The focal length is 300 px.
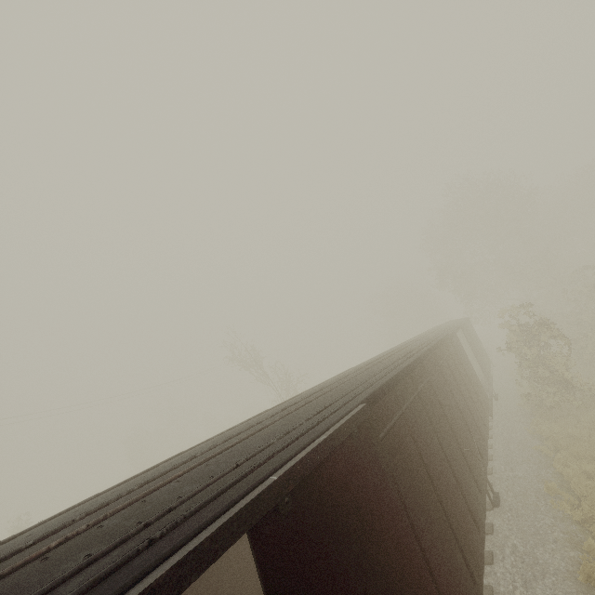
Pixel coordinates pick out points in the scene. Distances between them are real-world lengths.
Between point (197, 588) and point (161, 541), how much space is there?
4198 millimetres

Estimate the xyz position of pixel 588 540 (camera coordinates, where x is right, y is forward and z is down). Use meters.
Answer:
(6.56, 6.70, 5.47)

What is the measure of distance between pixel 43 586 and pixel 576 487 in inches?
467

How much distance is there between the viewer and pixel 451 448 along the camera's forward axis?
6773 millimetres

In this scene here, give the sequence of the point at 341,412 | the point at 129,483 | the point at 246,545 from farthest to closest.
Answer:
the point at 246,545 → the point at 341,412 → the point at 129,483

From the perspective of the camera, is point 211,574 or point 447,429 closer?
point 211,574

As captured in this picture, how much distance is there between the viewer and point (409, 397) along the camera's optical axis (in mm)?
6086

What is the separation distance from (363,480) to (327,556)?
1.07 metres

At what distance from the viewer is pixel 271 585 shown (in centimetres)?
220

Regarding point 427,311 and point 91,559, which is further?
point 427,311

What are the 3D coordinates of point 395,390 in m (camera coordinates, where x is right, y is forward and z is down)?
(1.87, 5.68, 1.76)

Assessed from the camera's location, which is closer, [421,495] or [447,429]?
[421,495]

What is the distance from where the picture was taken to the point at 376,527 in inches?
135

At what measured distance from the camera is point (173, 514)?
2.22 metres

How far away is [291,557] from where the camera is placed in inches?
95.2

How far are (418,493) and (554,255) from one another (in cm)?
3430

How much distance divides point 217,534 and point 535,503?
1066 cm

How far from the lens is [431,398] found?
23.7 feet

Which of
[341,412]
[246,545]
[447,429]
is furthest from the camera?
[447,429]

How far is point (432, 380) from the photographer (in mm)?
7945
